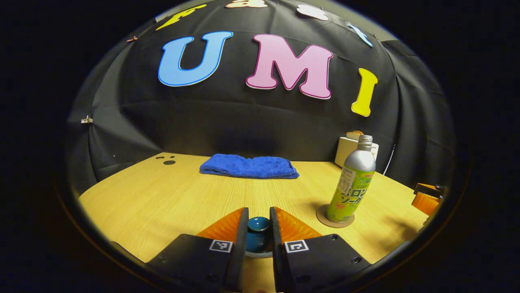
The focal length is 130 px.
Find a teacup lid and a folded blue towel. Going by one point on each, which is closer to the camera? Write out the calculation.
Teacup lid: pixel (258, 224), depth ≈ 11.0 cm
Folded blue towel: pixel (248, 167), depth ≈ 47.2 cm
Depths: 11.0 < 47.2
Closer: teacup lid
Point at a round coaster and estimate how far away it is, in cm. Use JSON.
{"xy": [337, 224], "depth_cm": 18.1}
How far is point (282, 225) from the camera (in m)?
0.10
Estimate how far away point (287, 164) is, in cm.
50.3
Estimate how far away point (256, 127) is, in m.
0.55
